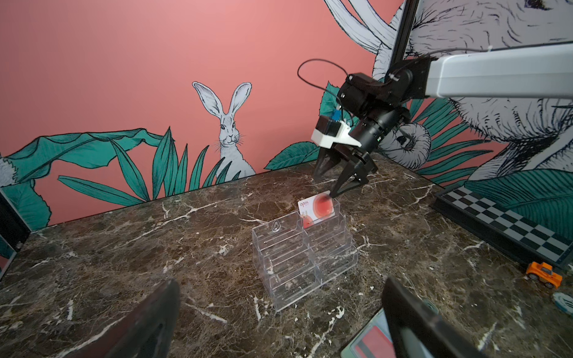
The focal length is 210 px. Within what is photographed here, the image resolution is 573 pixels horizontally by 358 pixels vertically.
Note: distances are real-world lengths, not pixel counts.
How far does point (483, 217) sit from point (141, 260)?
80.9 centimetres

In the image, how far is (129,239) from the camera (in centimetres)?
46.9

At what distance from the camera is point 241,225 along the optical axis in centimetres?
52.5

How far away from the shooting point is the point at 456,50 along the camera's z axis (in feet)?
2.149

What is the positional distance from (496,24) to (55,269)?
1.183 m

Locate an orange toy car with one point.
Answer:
(543, 273)

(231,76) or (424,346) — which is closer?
(424,346)

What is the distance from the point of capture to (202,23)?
48.2 cm

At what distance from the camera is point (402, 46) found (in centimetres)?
77.8

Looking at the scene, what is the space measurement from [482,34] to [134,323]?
0.910m

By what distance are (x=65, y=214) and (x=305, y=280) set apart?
62.4 centimetres

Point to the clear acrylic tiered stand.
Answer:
[296, 258]

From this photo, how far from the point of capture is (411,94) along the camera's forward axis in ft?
1.128

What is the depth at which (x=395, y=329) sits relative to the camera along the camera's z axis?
90 mm

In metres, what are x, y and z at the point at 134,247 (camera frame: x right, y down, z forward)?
(-0.340, 0.142, 0.455)

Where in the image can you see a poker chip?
(566, 304)

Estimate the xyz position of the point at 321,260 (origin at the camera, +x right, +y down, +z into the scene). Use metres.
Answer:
(0.075, 0.164, 0.458)

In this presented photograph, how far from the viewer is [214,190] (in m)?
0.631

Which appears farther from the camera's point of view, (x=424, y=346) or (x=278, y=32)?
(x=278, y=32)

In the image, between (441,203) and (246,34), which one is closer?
(246,34)
